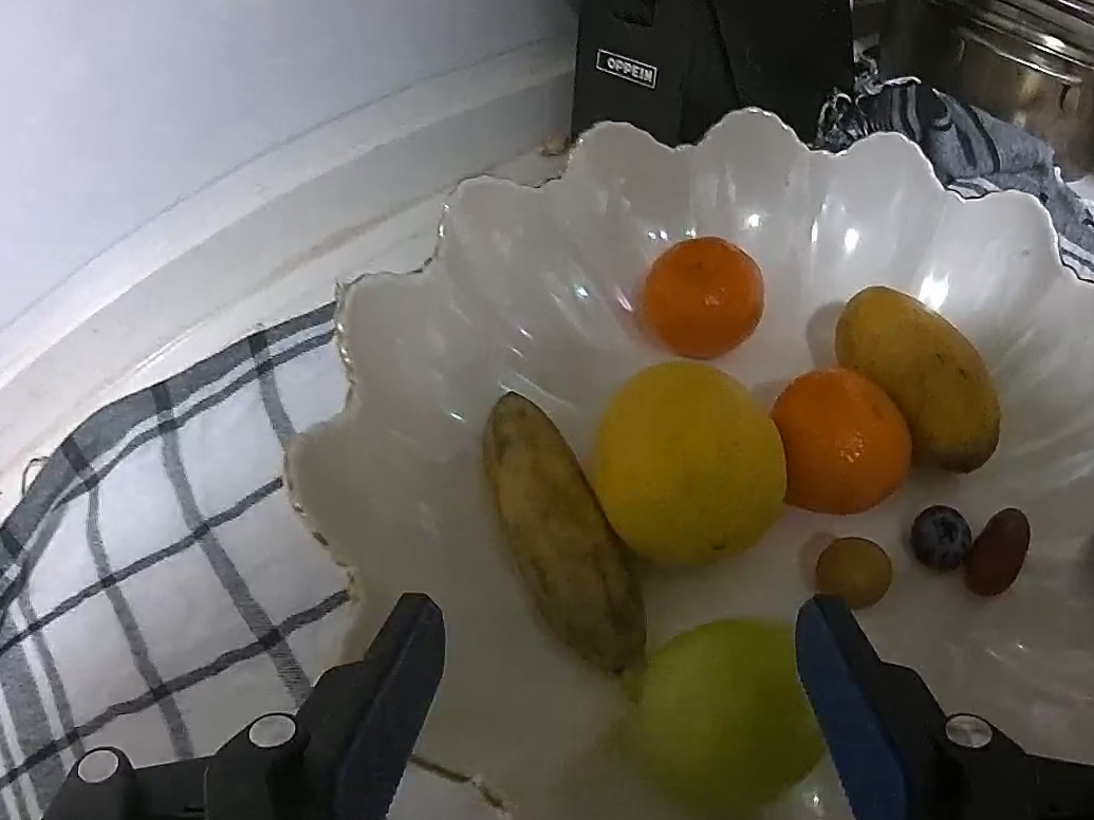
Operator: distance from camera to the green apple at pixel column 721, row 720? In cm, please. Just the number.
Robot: 13.1
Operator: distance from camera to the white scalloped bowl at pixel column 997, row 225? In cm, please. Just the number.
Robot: 22.3
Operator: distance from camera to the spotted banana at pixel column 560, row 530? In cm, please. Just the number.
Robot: 18.0
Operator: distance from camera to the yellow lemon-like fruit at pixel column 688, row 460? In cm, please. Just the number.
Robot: 16.9
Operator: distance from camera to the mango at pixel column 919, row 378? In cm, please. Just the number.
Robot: 20.1
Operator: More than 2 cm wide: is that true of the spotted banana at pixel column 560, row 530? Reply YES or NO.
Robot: YES
